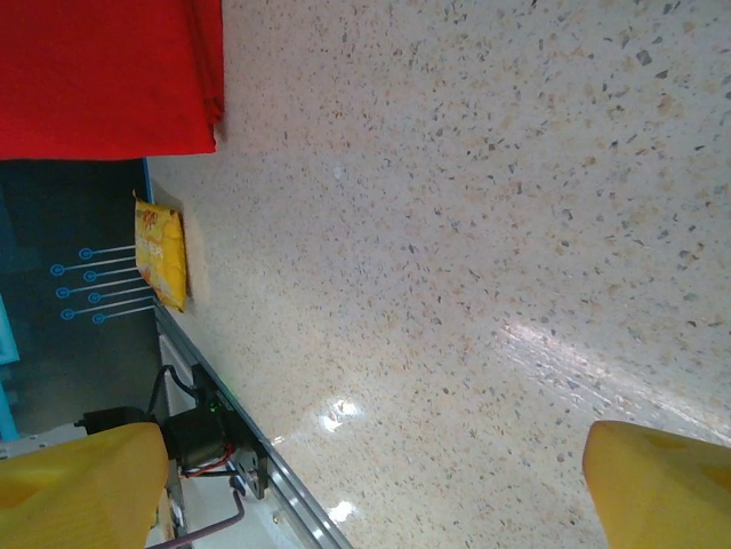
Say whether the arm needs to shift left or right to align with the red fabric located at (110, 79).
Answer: I'm going with left.
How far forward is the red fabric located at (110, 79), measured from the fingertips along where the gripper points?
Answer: Something like 11.9 inches.
